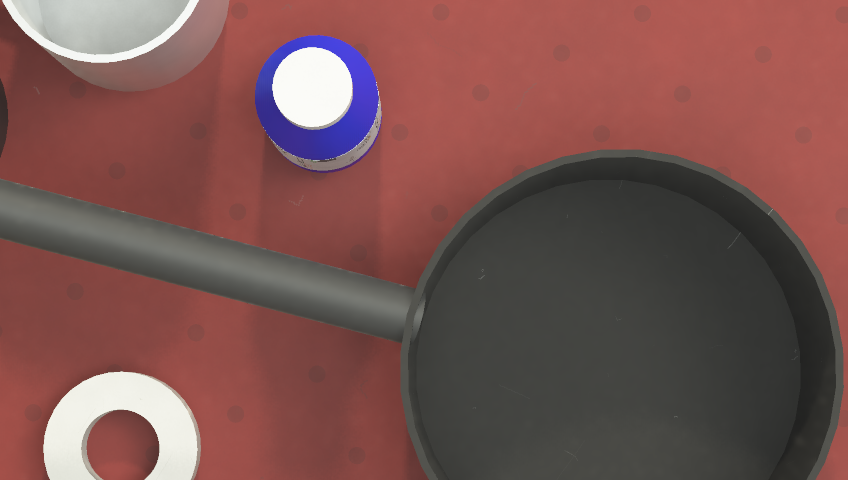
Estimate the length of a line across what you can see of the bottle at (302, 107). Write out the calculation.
True size ≈ 4.7 cm
Opposite edges: (259, 117), (377, 91)
Size in pixels = √((377 − 259)² + (117 − 91)²) = 121 px
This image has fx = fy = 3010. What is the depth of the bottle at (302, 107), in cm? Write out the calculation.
Depth = focal length × true size ÷ size in pixels = 3010 × 4.7 ÷ 121 = 116.9 cm
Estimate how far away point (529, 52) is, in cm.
125.3
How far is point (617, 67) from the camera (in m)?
1.253
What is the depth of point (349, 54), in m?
1.162
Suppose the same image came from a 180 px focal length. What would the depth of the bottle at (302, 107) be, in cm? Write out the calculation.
Depth = focal length × true size ÷ size in pixels = 180 × 4.7 ÷ 121 = 7.0 cm
